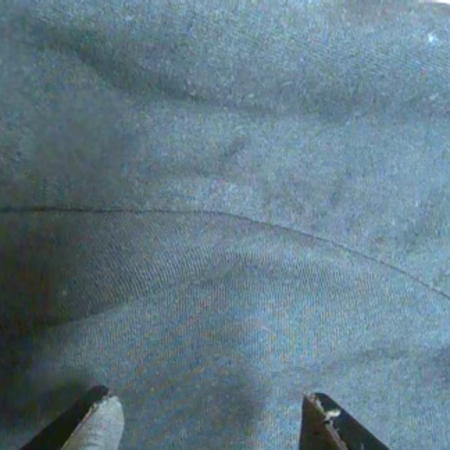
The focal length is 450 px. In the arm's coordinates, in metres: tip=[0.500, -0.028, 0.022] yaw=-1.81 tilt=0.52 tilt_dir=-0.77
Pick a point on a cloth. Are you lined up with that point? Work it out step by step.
Cloth: at (220, 207)
Spot straight below the gripper: (181, 377)
Gap right in the image: about 0.009 m
Gap up in the image: about 0.044 m
Image right, in the arm's axes = (cos(yaw), sin(yaw)) = (cos(-1.81), sin(-1.81)) = (-0.237, -0.972)
Image up, in the arm's axes = (-sin(yaw), cos(yaw)) = (0.972, -0.237)
Move = gap right * image right + gap up * image up = 0.009 * (-0.237, -0.972) + 0.044 * (0.972, -0.237) = (0.041, -0.019) m
New position = tip + move = (0.500, -0.028) + (0.041, -0.019) = (0.541, -0.047) m
Distance to move = sqrt(0.041^2 + (-0.019)^2) = 0.045 m
Lined up (within 0.02 m)? 0.045 >= 0.02, so no
